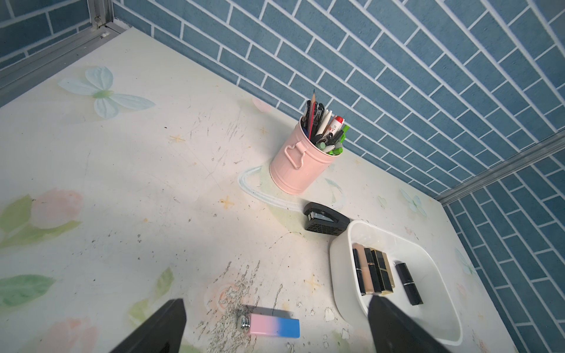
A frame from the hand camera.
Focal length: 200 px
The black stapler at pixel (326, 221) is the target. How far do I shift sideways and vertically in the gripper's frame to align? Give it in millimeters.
94 right, 129 down
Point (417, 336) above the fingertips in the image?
nope
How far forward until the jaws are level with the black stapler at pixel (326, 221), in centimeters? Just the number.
24.1
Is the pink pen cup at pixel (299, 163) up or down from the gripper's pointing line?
down
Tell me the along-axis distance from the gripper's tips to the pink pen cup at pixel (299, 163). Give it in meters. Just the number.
0.263
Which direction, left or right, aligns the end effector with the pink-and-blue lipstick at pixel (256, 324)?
left
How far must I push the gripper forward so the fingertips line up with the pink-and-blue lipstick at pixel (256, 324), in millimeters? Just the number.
83
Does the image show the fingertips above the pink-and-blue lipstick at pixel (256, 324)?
yep
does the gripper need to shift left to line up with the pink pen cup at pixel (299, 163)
nope
